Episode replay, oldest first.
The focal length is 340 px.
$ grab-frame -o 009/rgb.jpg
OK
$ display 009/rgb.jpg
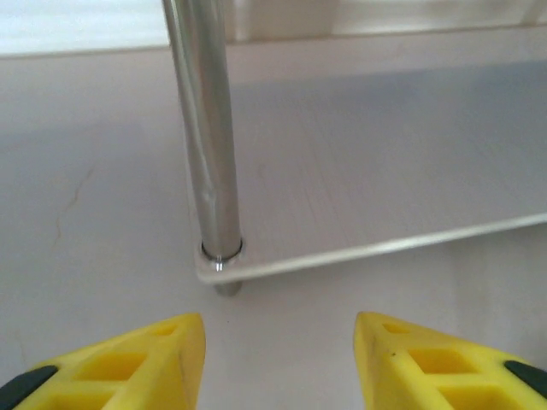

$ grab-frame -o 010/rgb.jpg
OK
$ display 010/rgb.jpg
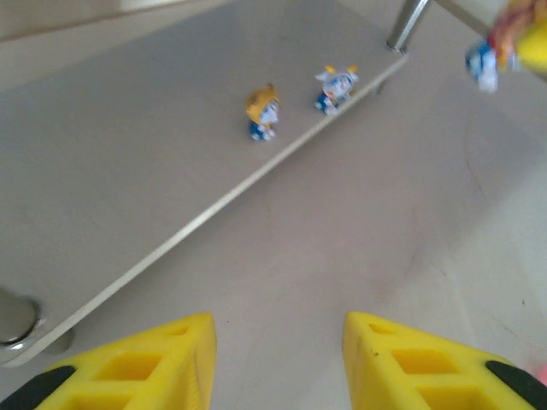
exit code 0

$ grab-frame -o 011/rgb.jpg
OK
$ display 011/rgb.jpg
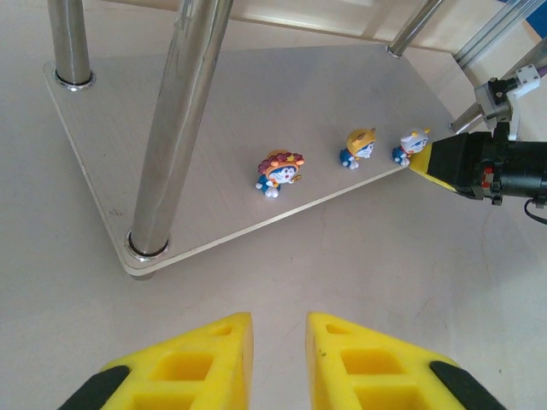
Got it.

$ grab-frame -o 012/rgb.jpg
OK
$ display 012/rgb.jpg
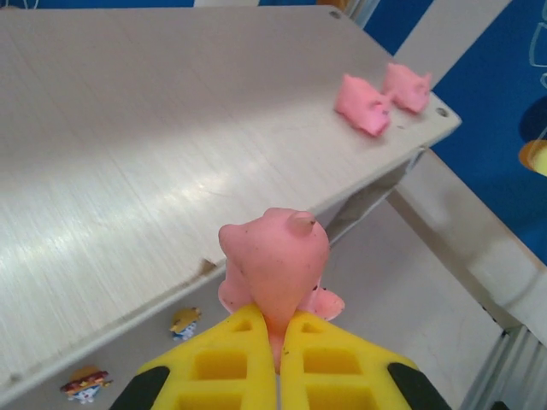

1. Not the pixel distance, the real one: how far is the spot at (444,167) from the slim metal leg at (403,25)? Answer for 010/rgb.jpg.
17.6cm
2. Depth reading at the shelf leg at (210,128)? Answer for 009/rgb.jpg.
14.4cm
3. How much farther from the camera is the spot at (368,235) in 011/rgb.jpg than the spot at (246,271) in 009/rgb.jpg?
19.5cm
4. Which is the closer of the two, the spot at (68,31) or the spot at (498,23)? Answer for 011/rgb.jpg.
The spot at (68,31)
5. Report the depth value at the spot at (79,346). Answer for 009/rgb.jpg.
24.4cm
